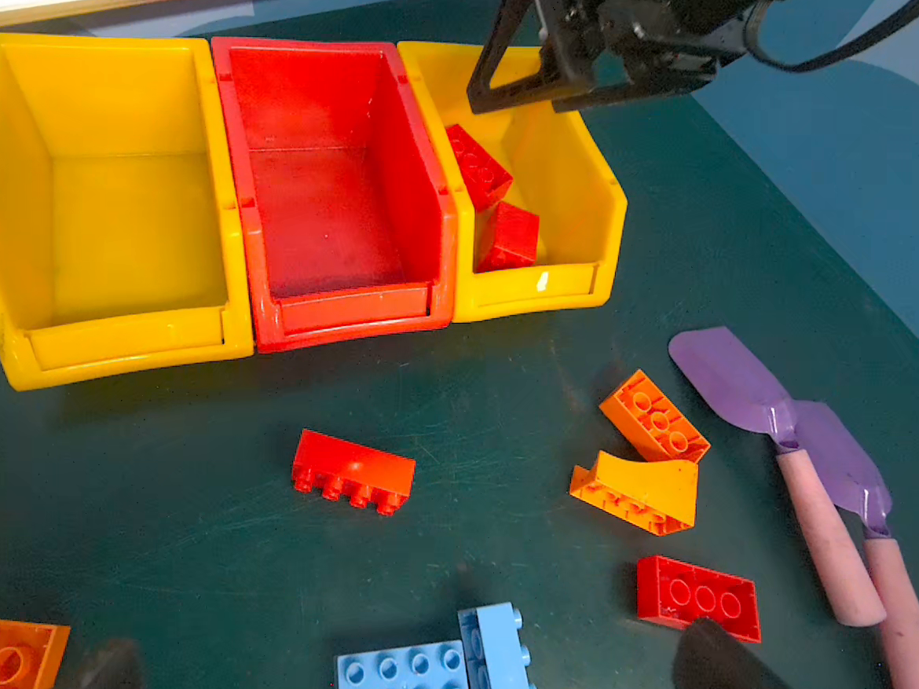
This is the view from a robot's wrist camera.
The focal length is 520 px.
If the two vertical halves of the frame changed places, would the end yellow bin at <103, 223> be found to the left of the centre line? Answer: No
Before grasping, the arm should get the orange brick at <13, 655> into the image centre. Should the camera yaw right or left? Answer: Left
